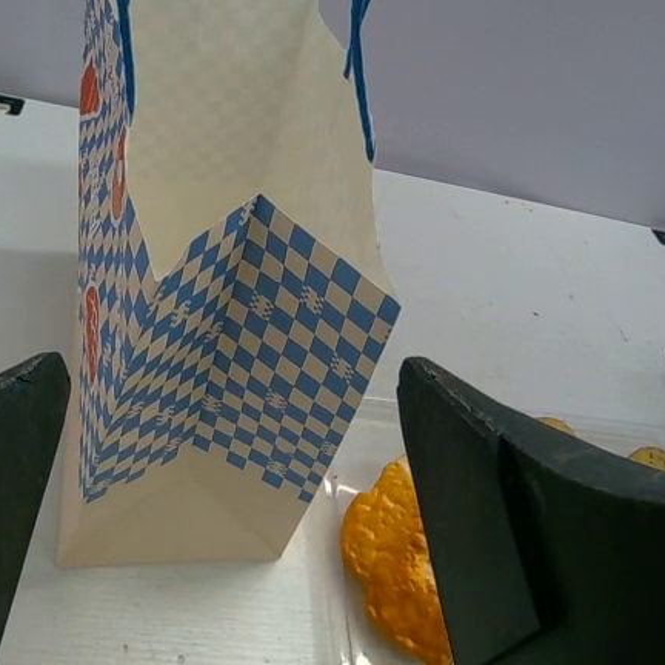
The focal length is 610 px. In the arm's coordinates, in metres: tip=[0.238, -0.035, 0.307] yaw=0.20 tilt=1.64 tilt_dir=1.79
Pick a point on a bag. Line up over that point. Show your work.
Bag: at (237, 307)
Where the gripper would land: (110, 660)
Offset right in the image: about 0.021 m
Offset up in the image: about 0.104 m
Image right, in the arm's axes = (cos(yaw), sin(yaw)) = (cos(0.20), sin(0.20)) = (0.980, 0.199)
Image up, in the arm's axes = (-sin(yaw), cos(yaw)) = (-0.199, 0.980)
Move = offset right * image right + offset up * image up = 0.021 * (0.980, 0.199) + 0.104 * (-0.199, 0.980) = (0.000, 0.106) m
Target = tip + move = (0.238, -0.035) + (0.000, 0.106) = (0.238, 0.071) m
Length of the move = sqrt(0.000^2 + 0.106^2) = 0.106 m
Lined up before moving (within 0.02 m)? 0.106 >= 0.02, so no
